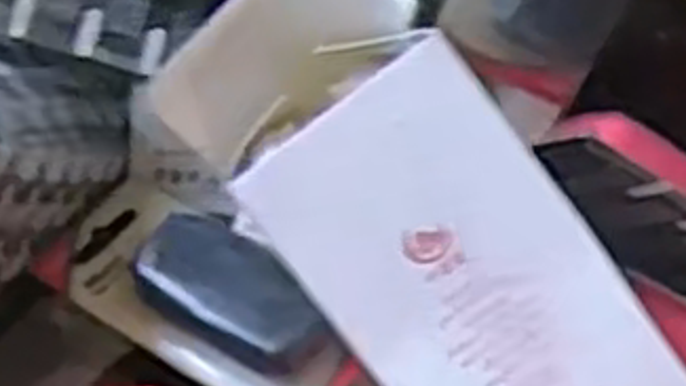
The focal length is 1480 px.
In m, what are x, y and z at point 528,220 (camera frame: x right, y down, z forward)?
(0.051, 0.008, 0.408)

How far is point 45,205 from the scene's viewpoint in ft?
1.541

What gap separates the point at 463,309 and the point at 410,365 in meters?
0.022

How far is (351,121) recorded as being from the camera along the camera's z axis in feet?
1.321

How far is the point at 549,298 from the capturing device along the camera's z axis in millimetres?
414

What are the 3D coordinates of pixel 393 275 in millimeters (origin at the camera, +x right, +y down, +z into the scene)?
(14, 23, 413)

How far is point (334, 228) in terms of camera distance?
1.348 feet

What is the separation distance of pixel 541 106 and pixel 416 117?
2.97 inches

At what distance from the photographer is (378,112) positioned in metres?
0.402

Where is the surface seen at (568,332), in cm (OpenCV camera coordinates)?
(6.4, 3.9, 41.7)

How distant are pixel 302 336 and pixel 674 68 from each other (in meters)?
0.145

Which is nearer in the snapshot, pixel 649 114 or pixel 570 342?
pixel 570 342

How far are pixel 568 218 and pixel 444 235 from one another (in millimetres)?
34

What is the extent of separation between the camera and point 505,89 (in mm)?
459

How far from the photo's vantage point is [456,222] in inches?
16.14

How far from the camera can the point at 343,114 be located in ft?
1.317

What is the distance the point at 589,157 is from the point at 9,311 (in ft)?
0.621

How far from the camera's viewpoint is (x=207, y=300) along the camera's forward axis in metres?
0.466

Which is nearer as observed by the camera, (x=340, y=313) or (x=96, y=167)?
(x=340, y=313)

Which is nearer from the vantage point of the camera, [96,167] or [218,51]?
[218,51]
